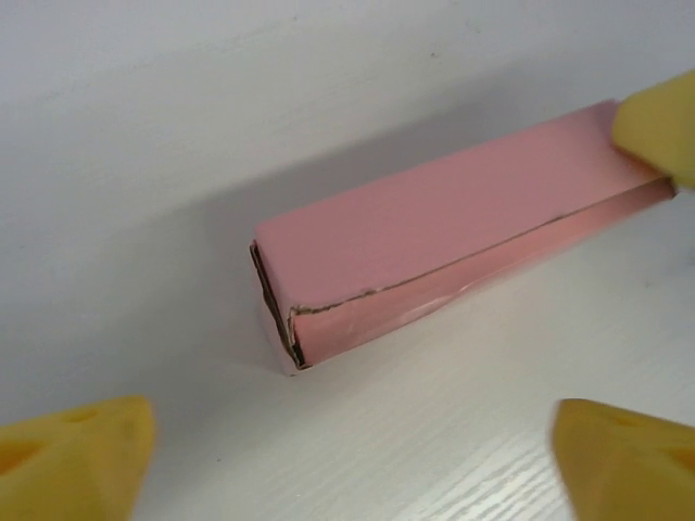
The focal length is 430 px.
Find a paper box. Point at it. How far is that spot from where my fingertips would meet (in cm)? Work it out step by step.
Where the fingertips would meet: pixel (352, 418), depth ~ 9.3 cm
Paper box: pixel (434, 233), depth ~ 14.3 cm
Forward = object depth - fingertip depth = 14.3 - 9.3 = 5.0 cm
Right of the fingertips ~ 2.8 cm
Down from the fingertips ~ -4.3 cm
Distance = sqrt(forward**2 + right**2 + down**2) = sqrt(5.0**2 + 2.8**2 + (-4.3)**2) = 7.2 cm
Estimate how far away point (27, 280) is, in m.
0.204
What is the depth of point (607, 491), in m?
0.074
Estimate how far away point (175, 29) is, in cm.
26.2
